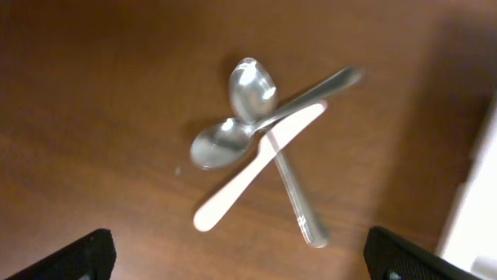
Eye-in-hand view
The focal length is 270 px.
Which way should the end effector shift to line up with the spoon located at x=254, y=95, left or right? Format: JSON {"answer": "right"}
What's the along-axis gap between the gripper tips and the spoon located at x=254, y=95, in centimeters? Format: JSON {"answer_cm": 19.1}
